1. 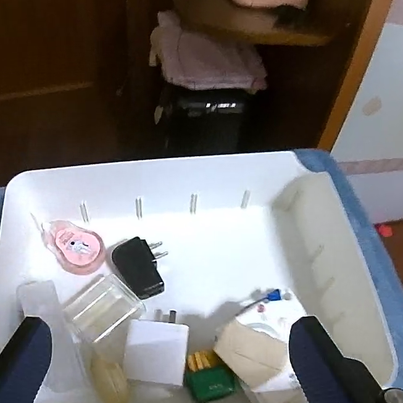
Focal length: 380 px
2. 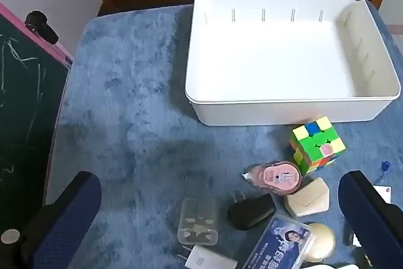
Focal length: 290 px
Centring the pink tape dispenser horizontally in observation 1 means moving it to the right.
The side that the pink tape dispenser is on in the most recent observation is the right.
